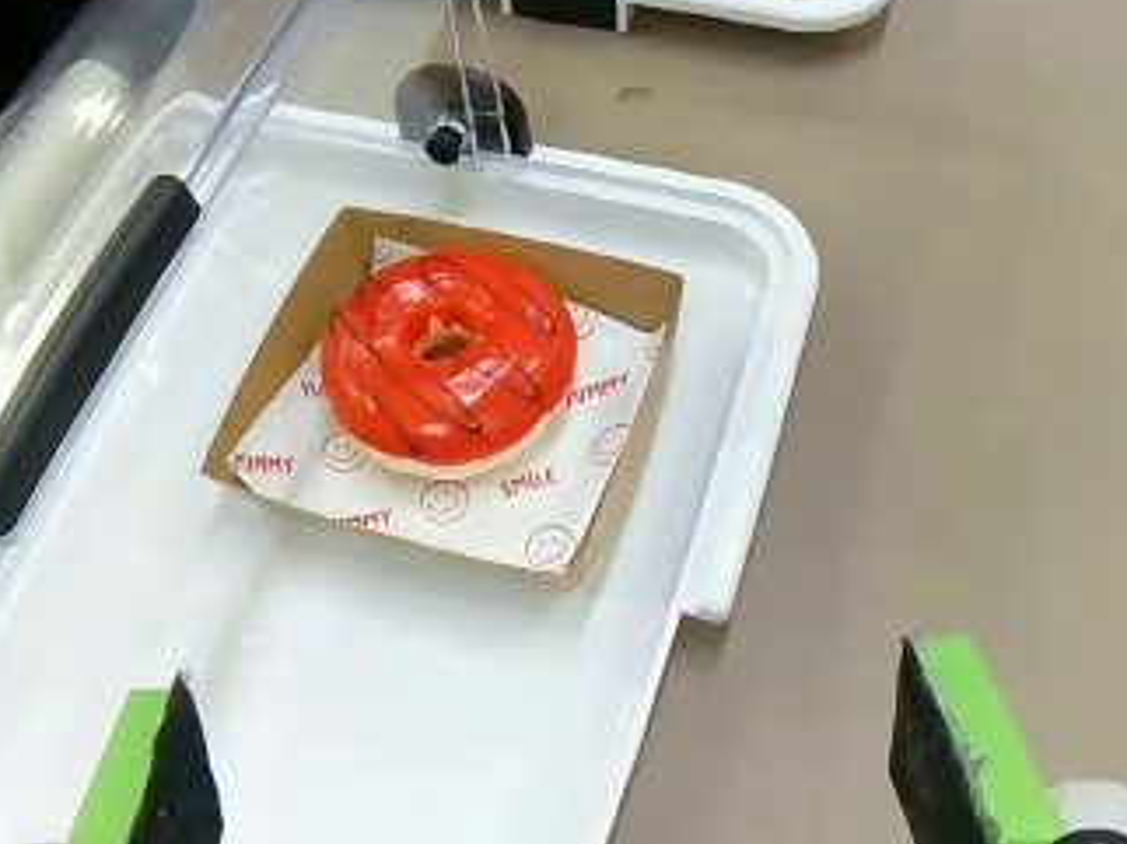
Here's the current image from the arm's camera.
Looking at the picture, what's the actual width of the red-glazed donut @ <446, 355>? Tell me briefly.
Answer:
It's about 9.0 centimetres across.
